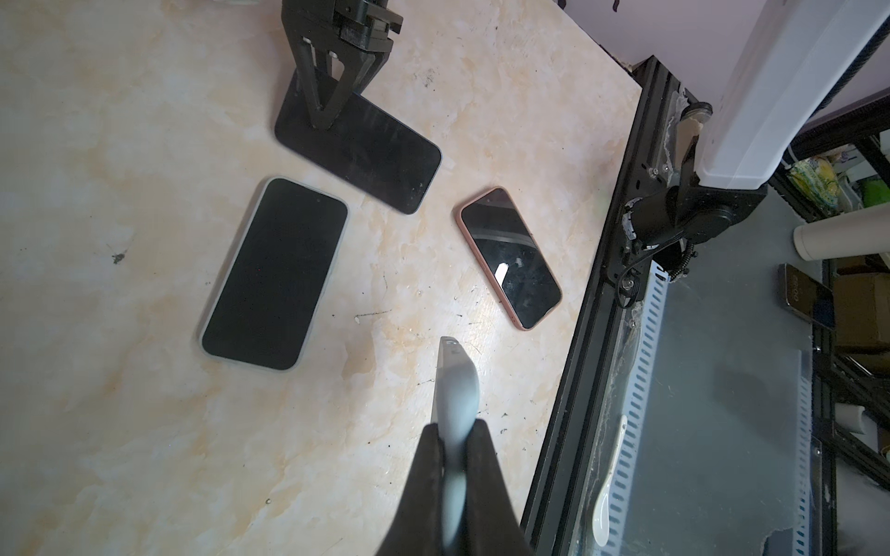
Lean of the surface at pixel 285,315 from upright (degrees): 89°
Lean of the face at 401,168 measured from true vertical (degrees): 89°
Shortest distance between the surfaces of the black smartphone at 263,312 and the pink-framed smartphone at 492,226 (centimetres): 11 cm
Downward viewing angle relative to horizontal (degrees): 67°
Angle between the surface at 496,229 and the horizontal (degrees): 3°
